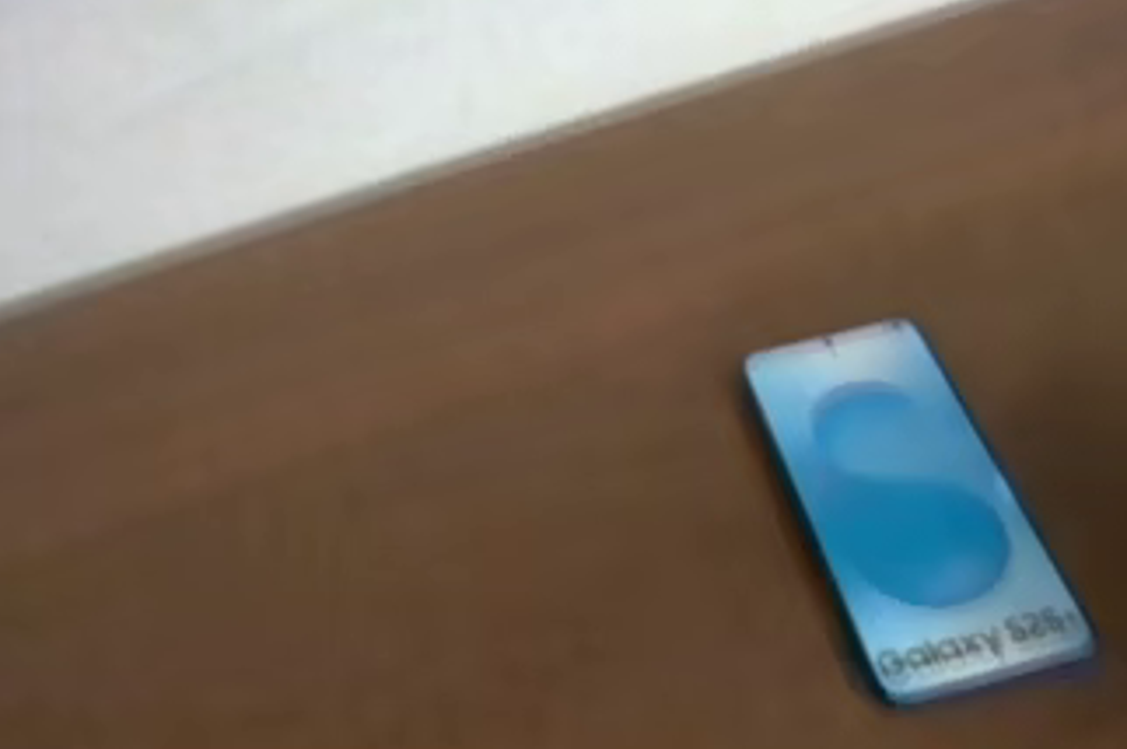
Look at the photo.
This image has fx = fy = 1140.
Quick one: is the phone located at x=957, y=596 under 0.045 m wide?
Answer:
no
